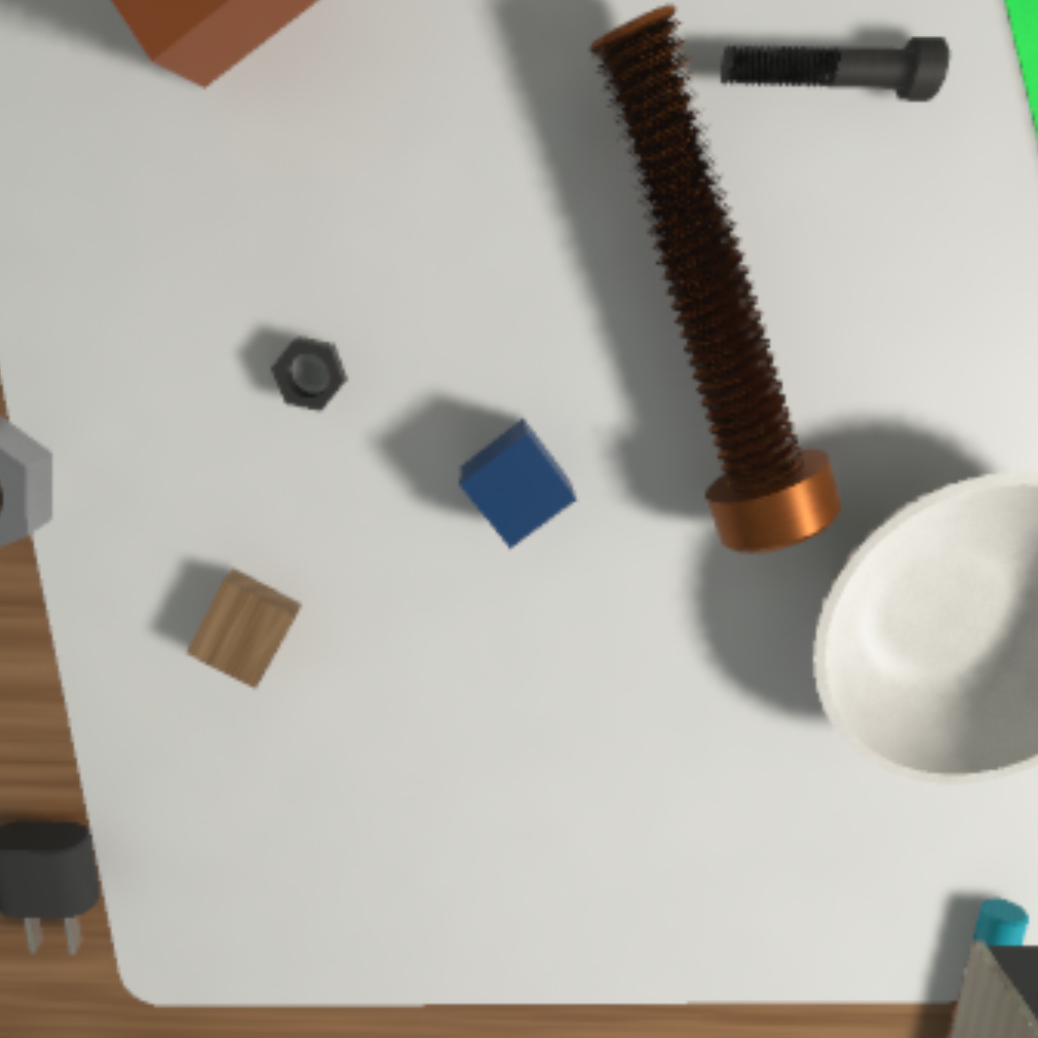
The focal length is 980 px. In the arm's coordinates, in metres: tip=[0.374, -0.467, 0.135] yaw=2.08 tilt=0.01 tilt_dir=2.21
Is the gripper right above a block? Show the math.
Block: pixel (244, 626)
Spot straight below the gripper: (448, 515)
Offset right in the image ≈ -0.056 m
Offset up in the image ≈ -0.027 m
Image right, in the arm's axes = (cos(yaw), sin(yaw)) = (cos(2.08), sin(2.08)) = (-0.487, 0.873)
Image up, in the arm's axes = (-sin(yaw), cos(yaw)) = (-0.873, -0.487)
Move = offset right * image right + offset up * image up = -0.056 * (-0.487, 0.873) + (-0.027) * (-0.873, -0.487) = (0.051, -0.036) m
New position = tip + move = (0.374, -0.467) + (0.051, -0.036) = (0.425, -0.503) m
Distance to move = sqrt(0.051^2 + (-0.036)^2) = 0.062 m
Lined up (within 0.02 m)? 0.062 >= 0.02, so no
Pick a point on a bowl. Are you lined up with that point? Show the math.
Bowl: pixel (987, 626)
Spot straight below the gripper: (448, 515)
Offset right in the image ≈ 0.152 m
Offset up in the image ≈ -0.034 m
Image right, in the arm's axes = (cos(yaw), sin(yaw)) = (cos(2.08), sin(2.08)) = (-0.487, 0.873)
Image up, in the arm's axes = (-sin(yaw), cos(yaw)) = (-0.873, -0.487)
Move = offset right * image right + offset up * image up = 0.152 * (-0.487, 0.873) + (-0.034) * (-0.873, -0.487) = (-0.044, 0.149) m
New position = tip + move = (0.374, -0.467) + (-0.044, 0.149) = (0.330, -0.318) m
Distance to move = sqrt((-0.044)^2 + 0.149^2) = 0.155 m
Lined up (within 0.02 m)? 0.155 >= 0.02, so no
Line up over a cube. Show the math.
Cube: pixel (515, 485)
Spot straight below the gripper: (448, 515)
Offset right in the image ≈ 0.018 m
Offset up in the image ≈ 0.014 m
Image right, in the arm's axes = (cos(yaw), sin(yaw)) = (cos(2.08), sin(2.08)) = (-0.487, 0.873)
Image up, in the arm's axes = (-sin(yaw), cos(yaw)) = (-0.873, -0.487)
Move = offset right * image right + offset up * image up = 0.018 * (-0.487, 0.873) + 0.014 * (-0.873, -0.487) = (-0.021, 0.009) m
New position = tip + move = (0.374, -0.467) + (-0.021, 0.009) = (0.353, -0.458) m
Distance to move = sqrt((-0.021)^2 + 0.009^2) = 0.023 m
Lined up before the move (within 0.02 m)? 0.023 >= 0.02, so no
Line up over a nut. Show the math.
Nut: pixel (294, 389)
Spot straight below the gripper: (448, 515)
Offset right in the image ≈ -0.038 m
Offset up in the image ≈ 0.036 m
Image right, in the arm's axes = (cos(yaw), sin(yaw)) = (cos(2.08), sin(2.08)) = (-0.487, 0.873)
Image up, in the arm's axes = (-sin(yaw), cos(yaw)) = (-0.873, -0.487)
Move = offset right * image right + offset up * image up = -0.038 * (-0.487, 0.873) + 0.036 * (-0.873, -0.487) = (-0.013, -0.051) m
New position = tip + move = (0.374, -0.467) + (-0.013, -0.051) = (0.361, -0.518) m
Distance to move = sqrt((-0.013)^2 + (-0.051)^2) = 0.053 m
Lined up before the move (within 0.02 m)? 0.053 >= 0.02, so no
